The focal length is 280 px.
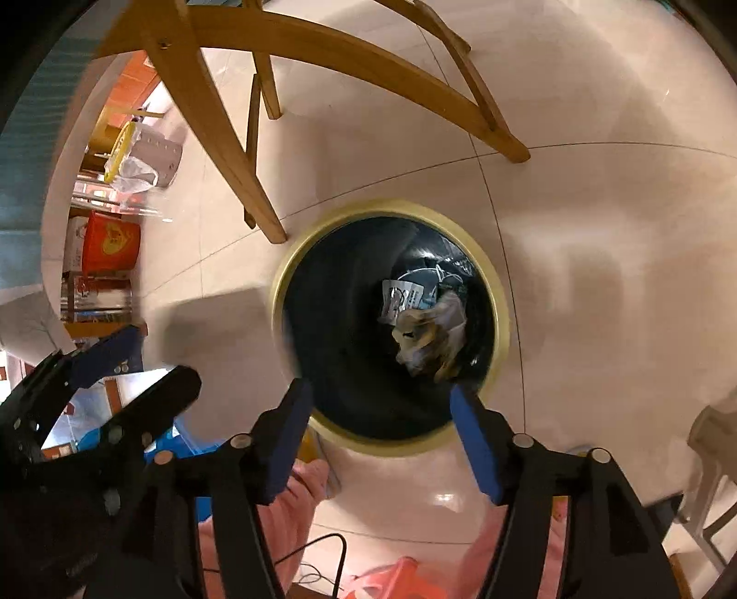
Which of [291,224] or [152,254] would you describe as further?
[152,254]

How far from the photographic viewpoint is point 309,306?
1.272 ft

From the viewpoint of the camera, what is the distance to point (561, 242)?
16.94 inches

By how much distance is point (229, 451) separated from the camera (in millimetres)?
70

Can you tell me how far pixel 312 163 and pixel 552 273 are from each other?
0.59 meters

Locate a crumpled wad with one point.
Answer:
[429,342]

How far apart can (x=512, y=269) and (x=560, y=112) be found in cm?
38.4

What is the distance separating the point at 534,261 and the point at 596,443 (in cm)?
39.5

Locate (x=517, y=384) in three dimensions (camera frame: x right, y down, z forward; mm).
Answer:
(256, 134, 470)

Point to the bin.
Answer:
(502, 322)

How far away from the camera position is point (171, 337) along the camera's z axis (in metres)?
0.85

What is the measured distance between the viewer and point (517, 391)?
0.47m

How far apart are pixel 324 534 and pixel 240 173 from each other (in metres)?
0.88

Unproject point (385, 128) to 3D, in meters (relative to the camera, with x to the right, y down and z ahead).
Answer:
(0.016, -0.417, 0.552)

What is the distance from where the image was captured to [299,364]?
1.162 ft

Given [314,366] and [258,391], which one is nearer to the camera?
[314,366]

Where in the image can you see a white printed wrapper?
(400, 296)

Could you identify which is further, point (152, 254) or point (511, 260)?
point (152, 254)

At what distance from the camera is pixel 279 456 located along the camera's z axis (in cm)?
7.7

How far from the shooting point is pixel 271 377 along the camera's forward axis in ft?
2.21
